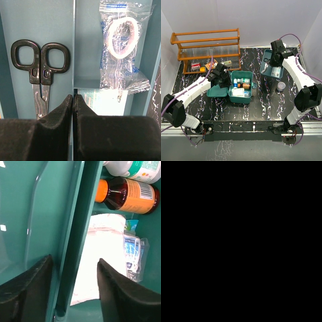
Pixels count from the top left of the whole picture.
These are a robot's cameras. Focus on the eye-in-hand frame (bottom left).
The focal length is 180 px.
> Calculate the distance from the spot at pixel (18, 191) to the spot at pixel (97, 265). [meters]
0.084 m
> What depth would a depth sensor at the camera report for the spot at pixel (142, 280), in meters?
0.265 m
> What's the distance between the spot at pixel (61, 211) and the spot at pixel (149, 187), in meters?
0.161 m
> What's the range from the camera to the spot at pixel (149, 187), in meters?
0.243 m
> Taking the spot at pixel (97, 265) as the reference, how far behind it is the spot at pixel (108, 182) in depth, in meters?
0.082 m
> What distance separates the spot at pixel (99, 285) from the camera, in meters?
0.142 m
